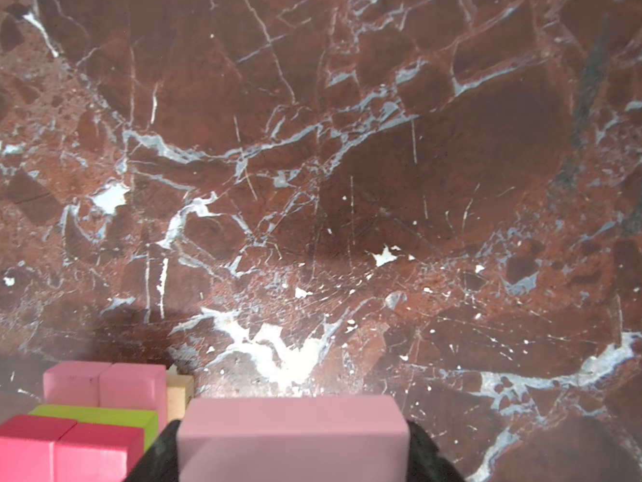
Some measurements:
Operator: Tell me: pixel (340, 272) or the pink bar at (292, 459), which is nearer the camera?
Robot: The pink bar at (292, 459).
Operator: Which is farther out, pixel (84, 106) or pixel (621, 479)?
Robot: Pixel (621, 479).
Operator: Identify whichever of pixel (179, 248) and pixel (79, 453) lies farther from the camera.
Robot: Pixel (179, 248).
Operator: Checking: how far is pixel (384, 135) from my camera right now?
Robot: 0.182 m.
